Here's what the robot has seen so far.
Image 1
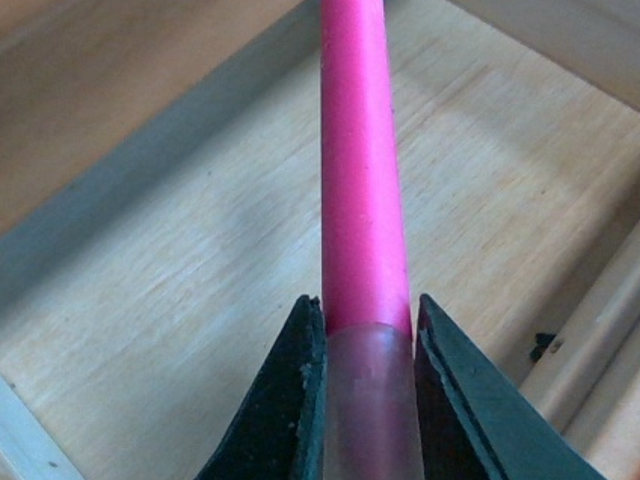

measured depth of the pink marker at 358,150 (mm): 119
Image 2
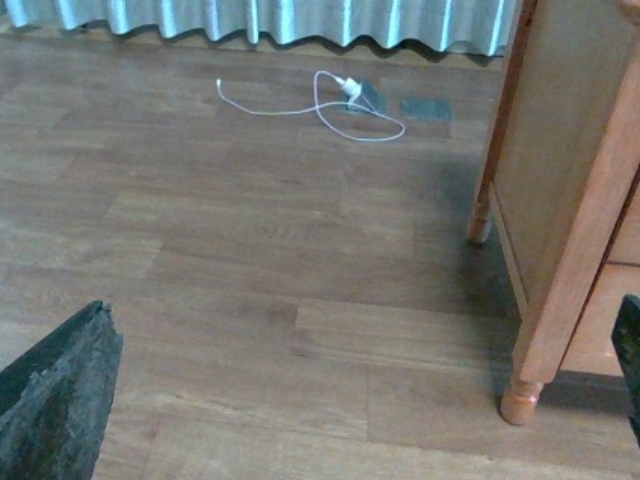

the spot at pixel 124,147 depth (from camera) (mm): 1282
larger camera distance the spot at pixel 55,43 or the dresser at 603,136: spot at pixel 55,43
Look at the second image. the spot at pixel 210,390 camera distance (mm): 778
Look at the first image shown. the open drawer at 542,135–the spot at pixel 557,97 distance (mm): 30
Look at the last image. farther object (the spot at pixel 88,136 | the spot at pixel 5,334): spot at pixel 88,136
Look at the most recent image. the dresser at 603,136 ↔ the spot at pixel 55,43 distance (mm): 1724
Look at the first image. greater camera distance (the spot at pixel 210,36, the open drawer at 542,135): open drawer at 542,135
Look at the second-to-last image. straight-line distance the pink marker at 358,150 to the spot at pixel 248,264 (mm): 196
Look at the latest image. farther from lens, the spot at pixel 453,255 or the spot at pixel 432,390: spot at pixel 453,255
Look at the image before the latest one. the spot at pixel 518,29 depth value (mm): 361
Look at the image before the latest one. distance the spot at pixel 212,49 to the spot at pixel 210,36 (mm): 6
